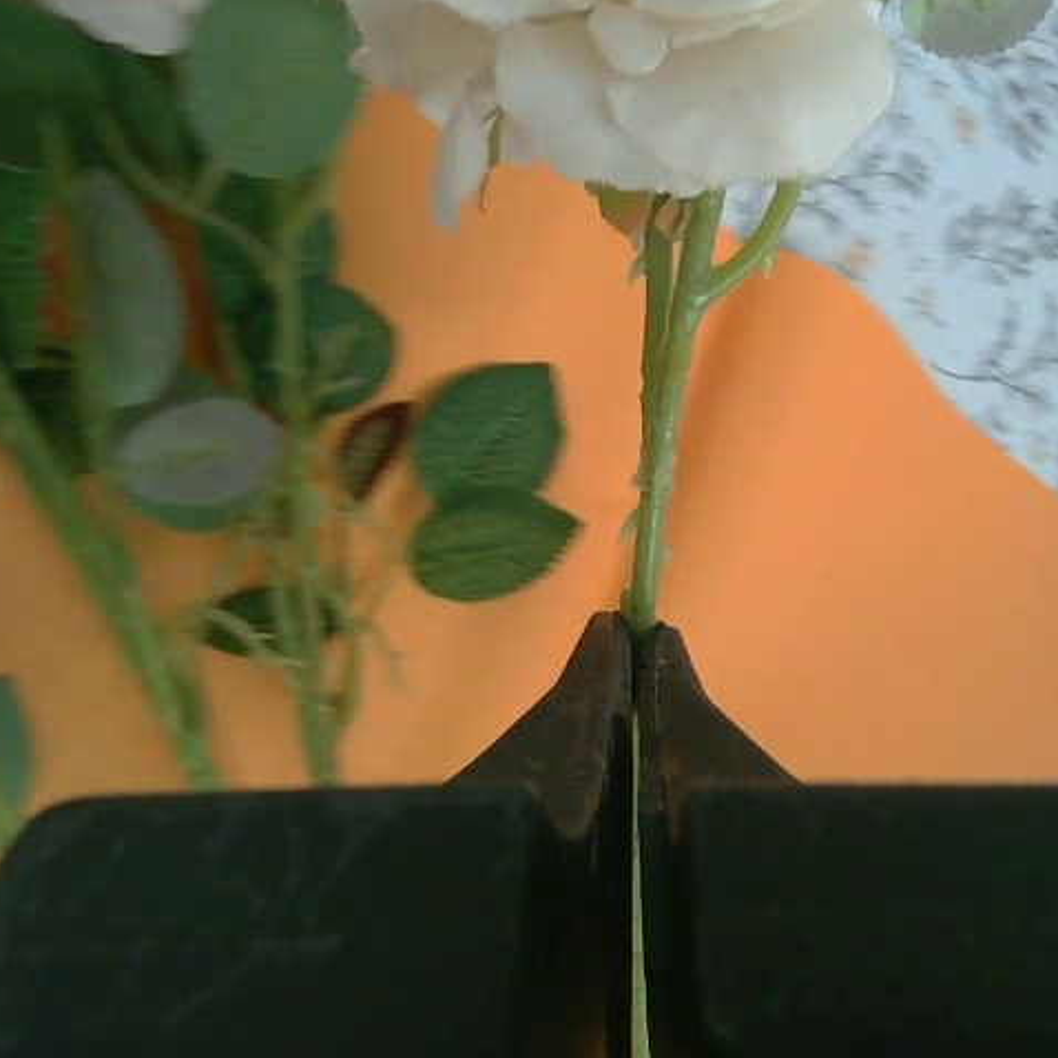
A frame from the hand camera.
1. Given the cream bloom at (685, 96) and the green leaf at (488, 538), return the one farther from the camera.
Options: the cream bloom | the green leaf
the green leaf
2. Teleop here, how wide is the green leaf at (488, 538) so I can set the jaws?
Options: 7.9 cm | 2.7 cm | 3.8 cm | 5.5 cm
3.8 cm
